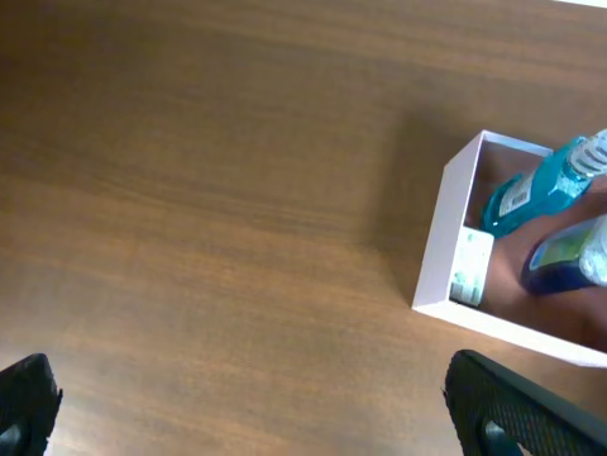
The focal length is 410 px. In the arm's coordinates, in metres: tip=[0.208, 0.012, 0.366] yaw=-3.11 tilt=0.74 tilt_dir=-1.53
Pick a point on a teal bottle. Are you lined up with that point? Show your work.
Teal bottle: at (540, 191)
Going straight down, the gripper lands at: (261, 356)
Error right in the picture ≈ 0.267 m
Error up in the picture ≈ 0.151 m
Picture right, in the arm's axes = (cos(yaw), sin(yaw)) = (cos(-3.11), sin(-3.11)) = (-1.000, -0.032)
Picture up, in the arm's axes = (-sin(yaw), cos(yaw)) = (0.032, -1.000)
Move = error right * picture right + error up * picture up = 0.267 * (-1.000, -0.032) + 0.151 * (0.032, -1.000) = (-0.262, -0.160) m
Goal = tip + move = (0.208, 0.012) + (-0.262, -0.160) = (-0.054, -0.148) m
Distance to move = sqrt((-0.262)^2 + (-0.160)^2) = 0.307 m
Lined up (within 0.02 m)? 0.307 >= 0.02, so no
